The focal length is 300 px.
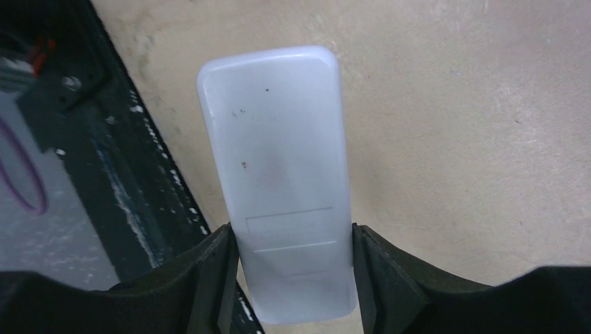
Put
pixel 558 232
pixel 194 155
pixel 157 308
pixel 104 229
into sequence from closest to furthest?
pixel 157 308 < pixel 558 232 < pixel 194 155 < pixel 104 229

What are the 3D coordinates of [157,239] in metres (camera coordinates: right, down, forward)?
(-0.137, 0.064, 0.286)

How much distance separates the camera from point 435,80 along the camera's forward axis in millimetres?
220

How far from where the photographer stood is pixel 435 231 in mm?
227

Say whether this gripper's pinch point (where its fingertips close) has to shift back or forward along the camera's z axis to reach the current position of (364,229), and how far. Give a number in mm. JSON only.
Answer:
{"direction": "back", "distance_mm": 21}

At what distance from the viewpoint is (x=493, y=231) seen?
0.713 ft

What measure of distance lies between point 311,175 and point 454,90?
0.512 ft

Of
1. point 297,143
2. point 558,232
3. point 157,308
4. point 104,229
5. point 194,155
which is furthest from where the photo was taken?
point 104,229

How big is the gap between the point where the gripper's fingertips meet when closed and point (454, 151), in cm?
14.1

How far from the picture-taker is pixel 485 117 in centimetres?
21.4

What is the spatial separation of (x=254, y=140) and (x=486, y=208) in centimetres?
18.7

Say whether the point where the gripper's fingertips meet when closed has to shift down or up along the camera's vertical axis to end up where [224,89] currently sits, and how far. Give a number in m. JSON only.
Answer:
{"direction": "up", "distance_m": 0.056}

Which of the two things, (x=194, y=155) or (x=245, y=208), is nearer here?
(x=245, y=208)

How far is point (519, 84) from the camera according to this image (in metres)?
0.21

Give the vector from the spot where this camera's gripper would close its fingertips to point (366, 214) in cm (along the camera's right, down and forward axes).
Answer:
(5.3, 0.8, 9.1)

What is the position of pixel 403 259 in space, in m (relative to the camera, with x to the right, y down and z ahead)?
(0.031, 0.027, 0.092)

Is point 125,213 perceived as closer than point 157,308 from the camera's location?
No

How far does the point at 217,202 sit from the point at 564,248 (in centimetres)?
26.7

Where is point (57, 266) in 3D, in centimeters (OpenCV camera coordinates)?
(-25.8, 10.1, 31.7)

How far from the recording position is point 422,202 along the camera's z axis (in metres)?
0.23

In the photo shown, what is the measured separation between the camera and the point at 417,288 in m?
0.07

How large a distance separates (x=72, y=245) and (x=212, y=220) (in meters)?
0.16

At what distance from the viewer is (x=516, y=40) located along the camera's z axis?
0.674 feet

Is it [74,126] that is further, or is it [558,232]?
[74,126]

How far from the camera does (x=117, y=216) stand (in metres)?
0.29

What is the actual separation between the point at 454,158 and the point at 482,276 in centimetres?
9.0

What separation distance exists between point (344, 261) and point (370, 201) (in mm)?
110
